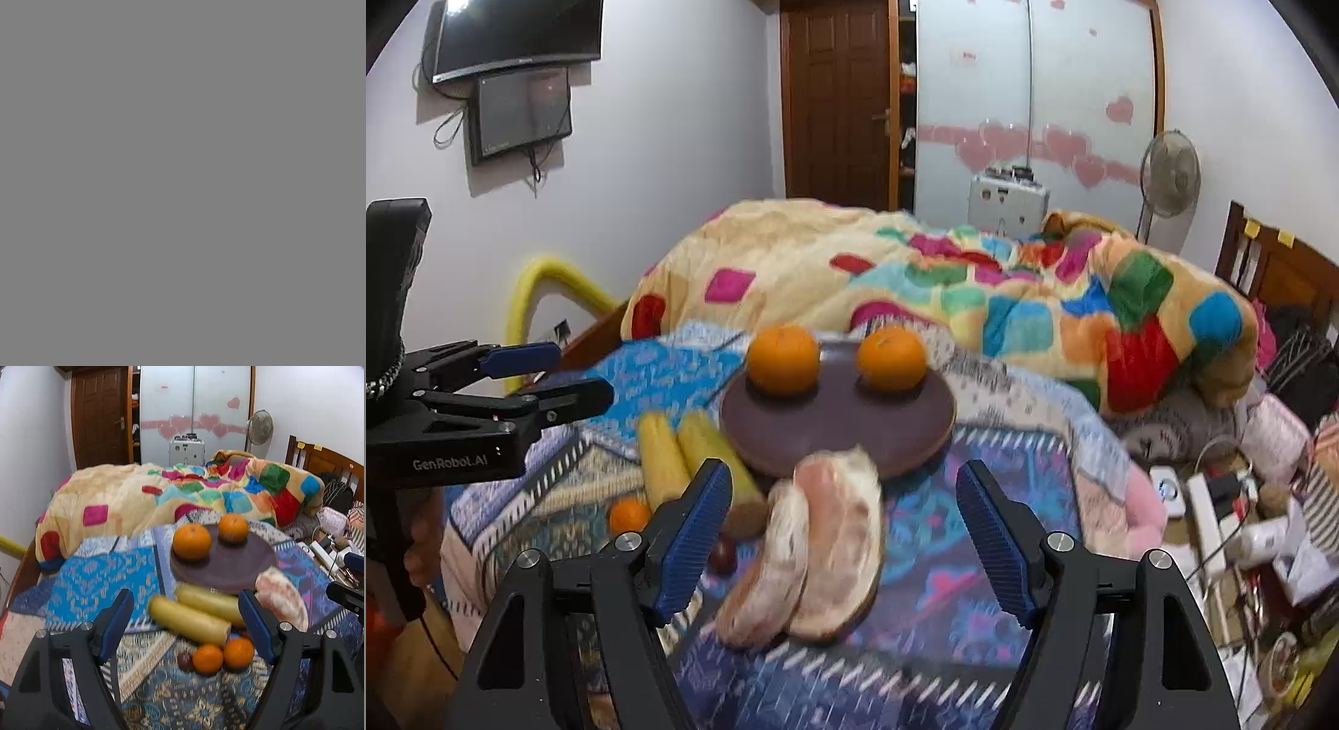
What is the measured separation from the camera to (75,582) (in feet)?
0.87

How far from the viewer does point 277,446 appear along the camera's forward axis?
1451 mm

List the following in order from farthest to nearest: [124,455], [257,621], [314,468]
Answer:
1. [124,455]
2. [314,468]
3. [257,621]

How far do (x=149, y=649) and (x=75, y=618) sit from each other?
5.01 inches

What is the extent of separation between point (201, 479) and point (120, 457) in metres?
1.90

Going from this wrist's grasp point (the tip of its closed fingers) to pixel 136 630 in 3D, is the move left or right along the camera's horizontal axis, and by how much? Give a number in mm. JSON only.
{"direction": "left", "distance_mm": 64}

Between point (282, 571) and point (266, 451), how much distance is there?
6.549 feet

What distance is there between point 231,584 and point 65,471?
2.64 meters

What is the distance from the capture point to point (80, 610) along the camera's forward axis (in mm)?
223

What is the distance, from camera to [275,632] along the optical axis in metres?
0.07

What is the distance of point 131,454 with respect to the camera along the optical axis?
170.9cm

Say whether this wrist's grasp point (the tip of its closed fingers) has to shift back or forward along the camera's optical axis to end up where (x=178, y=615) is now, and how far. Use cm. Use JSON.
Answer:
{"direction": "forward", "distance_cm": 6.1}

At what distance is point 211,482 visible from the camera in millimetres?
753

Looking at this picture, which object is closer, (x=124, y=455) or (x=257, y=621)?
(x=257, y=621)

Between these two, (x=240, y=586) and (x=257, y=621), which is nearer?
(x=257, y=621)

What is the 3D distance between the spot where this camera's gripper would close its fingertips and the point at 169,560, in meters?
0.19

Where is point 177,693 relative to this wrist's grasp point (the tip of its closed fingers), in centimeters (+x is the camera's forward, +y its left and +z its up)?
(0.8, 0.9, -12.5)

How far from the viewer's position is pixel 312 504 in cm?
62.3

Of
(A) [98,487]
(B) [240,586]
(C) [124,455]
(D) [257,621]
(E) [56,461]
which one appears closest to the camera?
(D) [257,621]

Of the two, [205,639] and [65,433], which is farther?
[65,433]

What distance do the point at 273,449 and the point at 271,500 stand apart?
58.15 inches

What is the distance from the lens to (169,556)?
0.964ft

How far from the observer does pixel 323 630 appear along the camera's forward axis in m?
0.17

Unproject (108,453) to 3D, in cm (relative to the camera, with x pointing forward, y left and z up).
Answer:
(209.1, 109.0, 138.2)

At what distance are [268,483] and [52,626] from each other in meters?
0.89

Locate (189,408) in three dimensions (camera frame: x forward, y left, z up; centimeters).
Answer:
(151.3, -8.0, 161.3)

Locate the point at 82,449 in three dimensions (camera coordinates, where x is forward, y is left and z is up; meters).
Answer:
(1.944, 1.490, 1.447)
